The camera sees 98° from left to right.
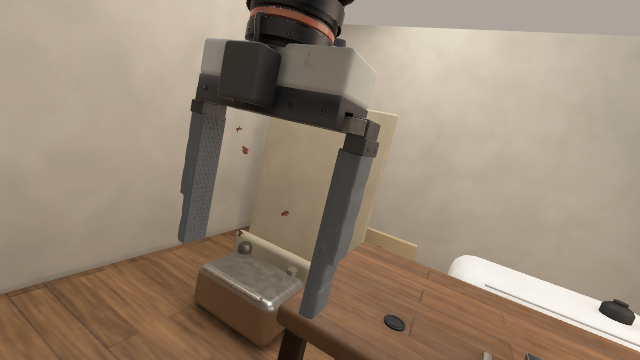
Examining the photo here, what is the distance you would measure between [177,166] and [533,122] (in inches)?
113.73

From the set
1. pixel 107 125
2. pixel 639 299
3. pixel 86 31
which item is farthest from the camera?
pixel 639 299

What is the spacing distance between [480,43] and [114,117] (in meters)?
2.90

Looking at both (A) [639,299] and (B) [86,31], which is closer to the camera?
(B) [86,31]

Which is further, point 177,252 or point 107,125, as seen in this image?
point 177,252

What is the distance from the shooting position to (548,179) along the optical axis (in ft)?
7.58

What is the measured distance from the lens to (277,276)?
1.67 m

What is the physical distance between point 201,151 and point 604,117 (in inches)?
118.22

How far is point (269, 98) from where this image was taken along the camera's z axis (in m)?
0.18

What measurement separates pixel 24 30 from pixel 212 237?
180.7 centimetres

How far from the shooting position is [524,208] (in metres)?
2.39

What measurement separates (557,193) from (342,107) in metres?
2.88

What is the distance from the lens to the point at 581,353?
728mm

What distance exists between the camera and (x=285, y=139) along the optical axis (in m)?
2.48

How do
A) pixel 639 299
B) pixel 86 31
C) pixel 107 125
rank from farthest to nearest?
pixel 639 299 → pixel 107 125 → pixel 86 31

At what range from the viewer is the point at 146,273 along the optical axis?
1.83 metres

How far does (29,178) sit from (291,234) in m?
1.70

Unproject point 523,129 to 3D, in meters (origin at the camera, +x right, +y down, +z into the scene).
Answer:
(1.732, -0.430, 2.372)

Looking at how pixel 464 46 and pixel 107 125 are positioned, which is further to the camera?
pixel 464 46

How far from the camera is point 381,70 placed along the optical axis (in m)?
2.90

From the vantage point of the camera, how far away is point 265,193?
102.56 inches

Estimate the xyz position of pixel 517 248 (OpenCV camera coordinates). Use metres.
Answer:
(1.721, 0.597, 2.429)

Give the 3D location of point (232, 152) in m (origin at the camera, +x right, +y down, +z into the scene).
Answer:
(-0.789, -0.248, 2.514)
